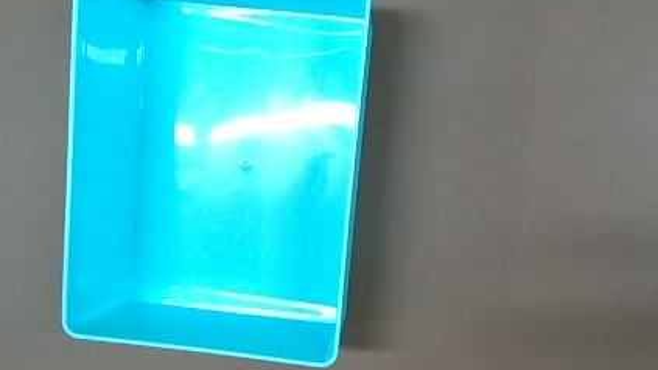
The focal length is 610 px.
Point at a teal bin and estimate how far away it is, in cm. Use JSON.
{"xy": [209, 171], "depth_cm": 59.8}
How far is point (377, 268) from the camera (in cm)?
60.4
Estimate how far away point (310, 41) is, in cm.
57.9
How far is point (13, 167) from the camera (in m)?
0.603
